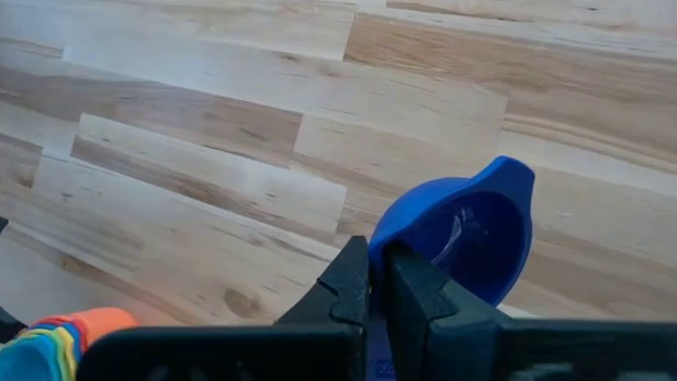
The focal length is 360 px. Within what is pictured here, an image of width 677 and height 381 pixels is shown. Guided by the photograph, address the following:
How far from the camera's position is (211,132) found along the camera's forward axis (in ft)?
0.965

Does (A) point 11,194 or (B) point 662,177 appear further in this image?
(A) point 11,194

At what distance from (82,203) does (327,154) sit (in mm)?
246

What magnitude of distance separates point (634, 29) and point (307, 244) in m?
0.244

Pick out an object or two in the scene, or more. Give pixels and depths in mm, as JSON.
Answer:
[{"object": "purple cup", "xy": [465, 238], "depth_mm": 125}]

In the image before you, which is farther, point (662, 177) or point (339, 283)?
point (662, 177)

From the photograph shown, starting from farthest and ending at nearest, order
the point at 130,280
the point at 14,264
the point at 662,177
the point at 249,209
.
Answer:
the point at 14,264 → the point at 130,280 → the point at 249,209 → the point at 662,177

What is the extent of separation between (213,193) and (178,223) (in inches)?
1.64

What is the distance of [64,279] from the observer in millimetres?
333

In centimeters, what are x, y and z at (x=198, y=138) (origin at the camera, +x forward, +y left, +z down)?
(29.7, 11.7, -4.3)

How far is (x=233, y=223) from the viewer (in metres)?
0.281

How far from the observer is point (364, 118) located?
0.834 ft

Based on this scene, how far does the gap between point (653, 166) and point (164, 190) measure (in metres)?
0.345

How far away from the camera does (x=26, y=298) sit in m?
0.346

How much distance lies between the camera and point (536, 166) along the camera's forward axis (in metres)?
0.218

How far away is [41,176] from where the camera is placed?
0.354 m

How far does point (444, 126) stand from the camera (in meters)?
0.237

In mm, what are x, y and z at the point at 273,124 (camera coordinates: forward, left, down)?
(276, 50, -51)
